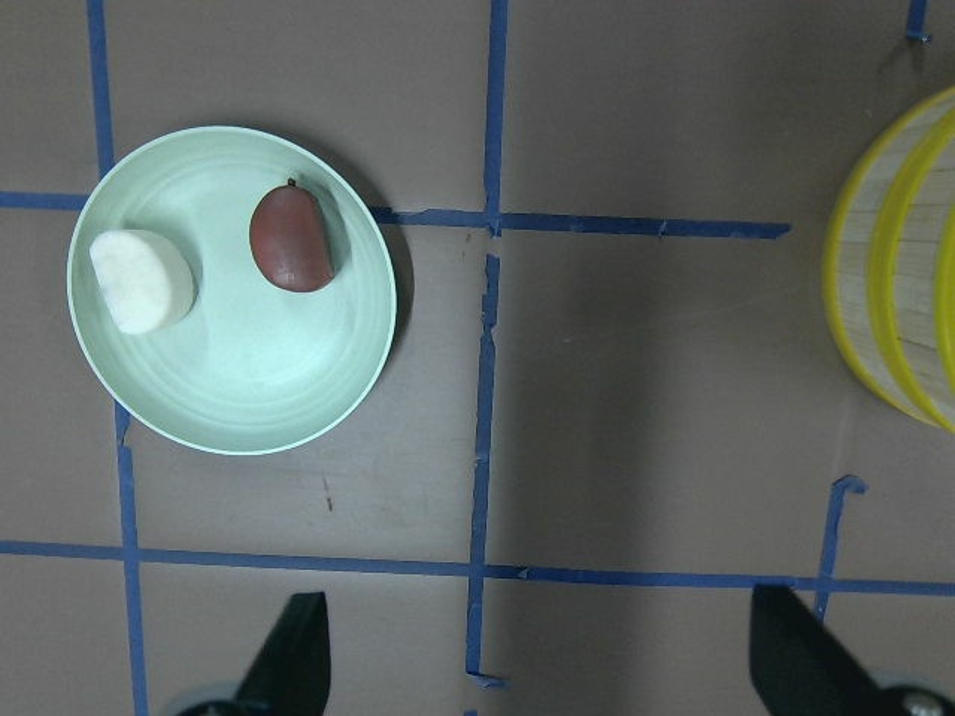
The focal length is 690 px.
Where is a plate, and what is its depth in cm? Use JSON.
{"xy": [263, 366], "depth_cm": 45.0}
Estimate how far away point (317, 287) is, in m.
0.406
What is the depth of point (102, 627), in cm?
49.5
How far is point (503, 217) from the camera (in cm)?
43.2
